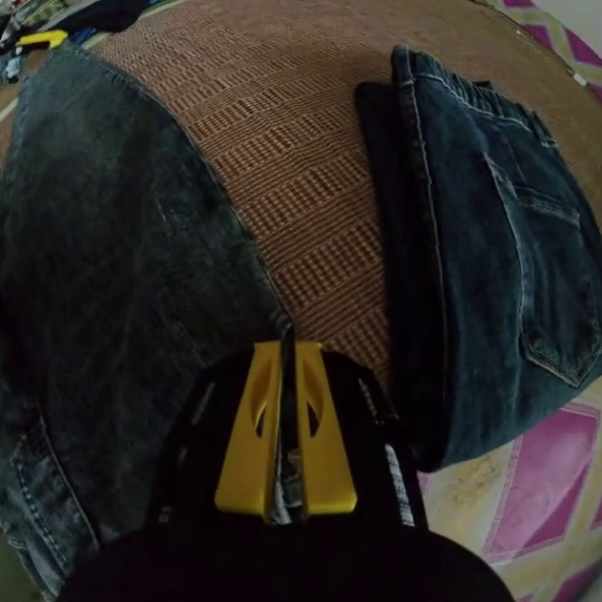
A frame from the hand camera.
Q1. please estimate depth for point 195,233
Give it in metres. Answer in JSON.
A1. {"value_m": 0.249}

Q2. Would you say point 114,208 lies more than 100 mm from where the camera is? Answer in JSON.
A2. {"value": true}

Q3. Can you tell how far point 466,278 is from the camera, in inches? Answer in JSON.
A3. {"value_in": 7.8}

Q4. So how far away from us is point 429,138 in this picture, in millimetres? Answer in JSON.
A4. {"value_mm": 224}

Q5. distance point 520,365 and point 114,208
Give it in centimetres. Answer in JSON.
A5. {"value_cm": 44.2}

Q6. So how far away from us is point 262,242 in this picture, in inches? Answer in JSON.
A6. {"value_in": 10.5}

